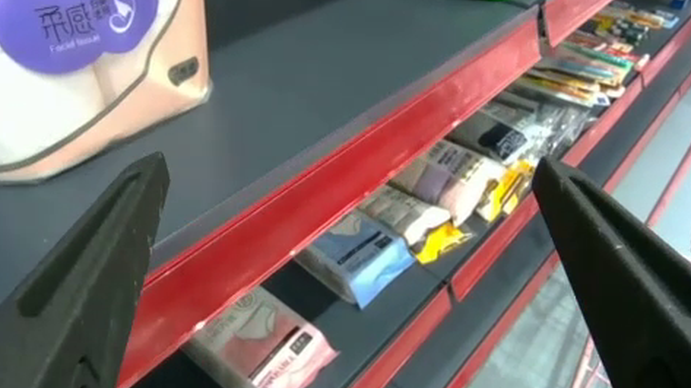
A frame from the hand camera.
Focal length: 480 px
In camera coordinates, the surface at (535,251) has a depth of 130.6 centimeters.
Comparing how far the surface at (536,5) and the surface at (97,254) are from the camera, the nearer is the surface at (97,254).
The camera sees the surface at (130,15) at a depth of 24.4 centimeters.
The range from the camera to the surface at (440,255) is 78.2 centimeters.
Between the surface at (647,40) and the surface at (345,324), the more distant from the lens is the surface at (647,40).
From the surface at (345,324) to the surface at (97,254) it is 61.9 centimeters.
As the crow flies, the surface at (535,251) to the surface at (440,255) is 63.1 centimeters.
